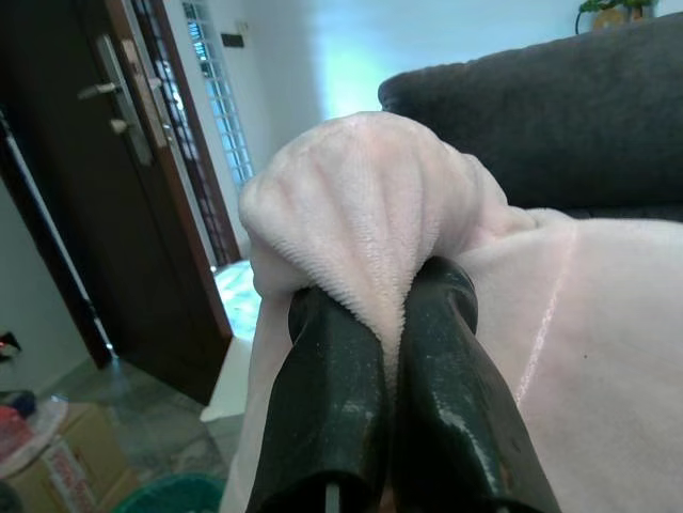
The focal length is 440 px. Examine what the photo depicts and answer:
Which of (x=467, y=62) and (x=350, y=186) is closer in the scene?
(x=350, y=186)

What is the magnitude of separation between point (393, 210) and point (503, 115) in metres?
0.493

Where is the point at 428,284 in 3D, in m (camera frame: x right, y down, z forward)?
(0.014, 0.006, 0.075)

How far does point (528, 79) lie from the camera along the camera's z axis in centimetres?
50.0

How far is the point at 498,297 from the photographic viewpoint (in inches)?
4.16

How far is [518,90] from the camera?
50.4cm

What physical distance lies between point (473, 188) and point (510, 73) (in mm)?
473

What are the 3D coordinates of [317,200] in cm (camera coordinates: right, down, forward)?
(-0.5, -0.9, 7.9)

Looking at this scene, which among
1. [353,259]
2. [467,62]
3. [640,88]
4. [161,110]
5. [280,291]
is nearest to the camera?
[353,259]

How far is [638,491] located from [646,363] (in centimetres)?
2.6

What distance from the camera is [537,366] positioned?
9.8cm

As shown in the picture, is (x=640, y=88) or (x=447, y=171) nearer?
(x=447, y=171)

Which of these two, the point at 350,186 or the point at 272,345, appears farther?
the point at 272,345

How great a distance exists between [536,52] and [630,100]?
116mm

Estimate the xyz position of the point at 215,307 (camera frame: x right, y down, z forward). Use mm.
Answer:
(-337, 144, 1119)

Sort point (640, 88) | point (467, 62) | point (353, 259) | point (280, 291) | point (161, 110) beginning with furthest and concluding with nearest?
point (161, 110) → point (467, 62) → point (640, 88) → point (280, 291) → point (353, 259)

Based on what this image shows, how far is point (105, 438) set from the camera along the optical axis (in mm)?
900

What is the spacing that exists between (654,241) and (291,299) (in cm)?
9.3

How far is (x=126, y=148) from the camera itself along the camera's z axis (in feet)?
3.417

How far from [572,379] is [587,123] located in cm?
47.5

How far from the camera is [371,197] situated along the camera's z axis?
77 millimetres

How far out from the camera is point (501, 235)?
4.56 inches

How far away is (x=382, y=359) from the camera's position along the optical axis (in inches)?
2.47
